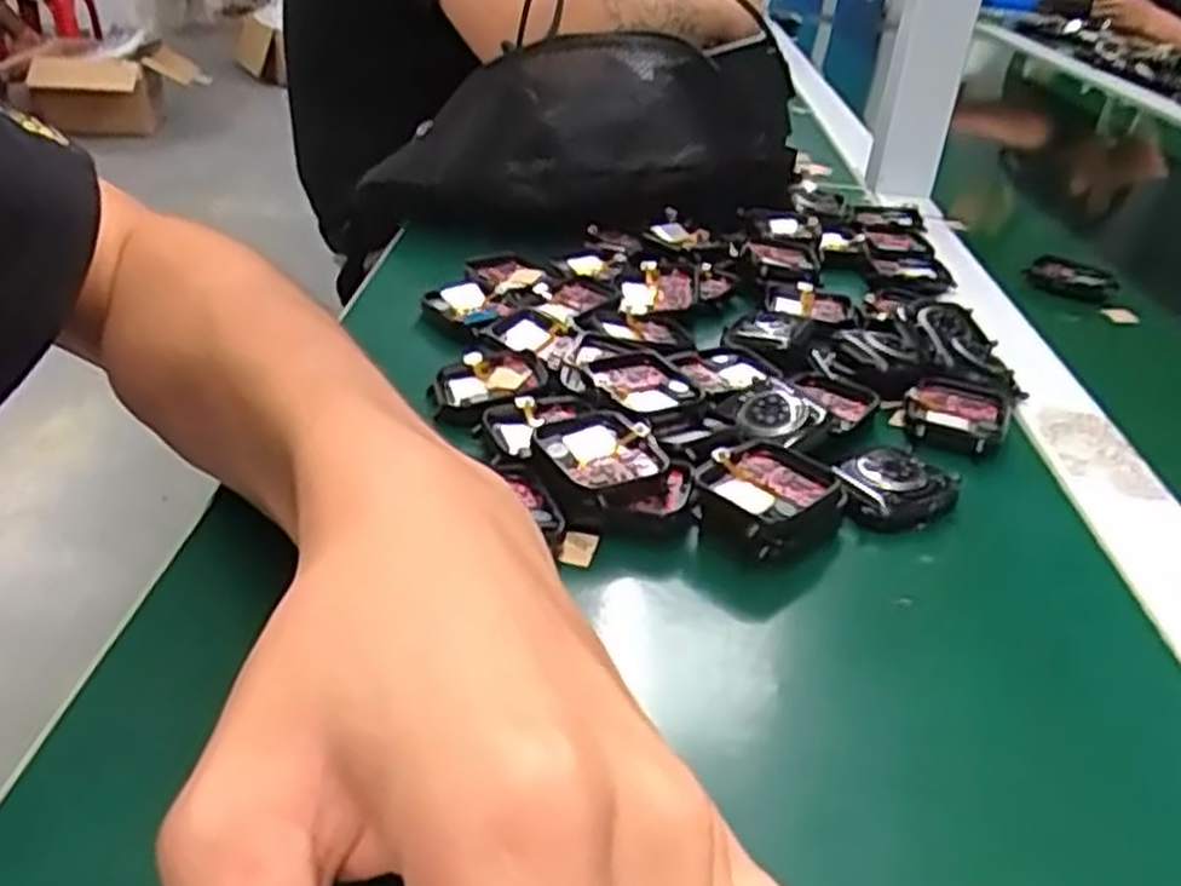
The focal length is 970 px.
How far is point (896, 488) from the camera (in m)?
0.330
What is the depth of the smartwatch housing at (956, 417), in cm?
39.2
